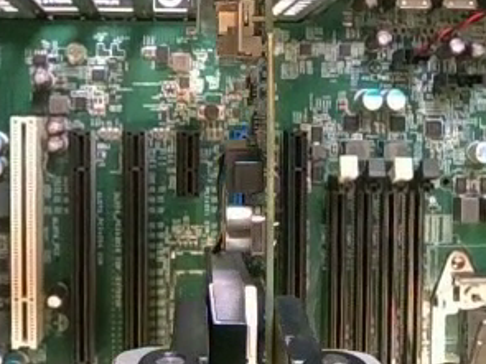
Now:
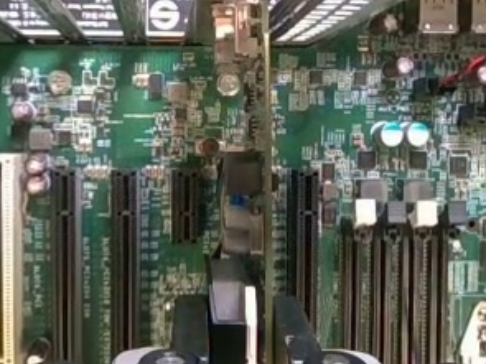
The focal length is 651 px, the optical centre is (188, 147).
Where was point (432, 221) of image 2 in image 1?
[408, 176]
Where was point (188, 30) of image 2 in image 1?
[191, 7]
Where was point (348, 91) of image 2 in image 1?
[334, 62]
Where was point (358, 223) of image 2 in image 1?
[342, 177]
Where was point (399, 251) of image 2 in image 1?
[380, 204]
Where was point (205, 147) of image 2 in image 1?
[206, 112]
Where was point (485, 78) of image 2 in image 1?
[456, 49]
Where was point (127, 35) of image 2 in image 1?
[137, 11]
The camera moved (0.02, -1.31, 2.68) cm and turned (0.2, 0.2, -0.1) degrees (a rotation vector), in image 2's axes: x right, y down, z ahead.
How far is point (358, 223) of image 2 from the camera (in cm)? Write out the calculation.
Match in image 1: (342, 177)
Lens distortion: small
Corrected for the turn = (342, 177) rotated by (-0.2, -0.2, 0.1) degrees = (340, 180)
Parallax in y = 180 − 223 = -43 px
Pixels from centre = 180 − 147 = 33 px
Depth = (focal length × move down − pixels from centre × move ahead) / parallax = (651 × (-1.31) − 33 × 2.68) / (-43) = (-852.81 − 88.44) / (-43) = -941.25 / (-43) = 21.9 cm
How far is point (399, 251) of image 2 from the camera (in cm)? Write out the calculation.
Match in image 1: (380, 204)
Lens distortion: small
Corrected for the turn = (380, 204) rotated by (-0.2, -0.2, 0.1) degrees = (377, 207)
Parallax in y = 207 − 251 = -44 px
Pixels from centre = 207 − 147 = 60 px
Depth = (focal length × move down − pixels from centre × move ahead) / parallax = (651 × (-1.31) − 60 × 2.68) / (-44) = (-852.81 − 160.8) / (-44) = -1013.61 / (-44) = 23.0 cm
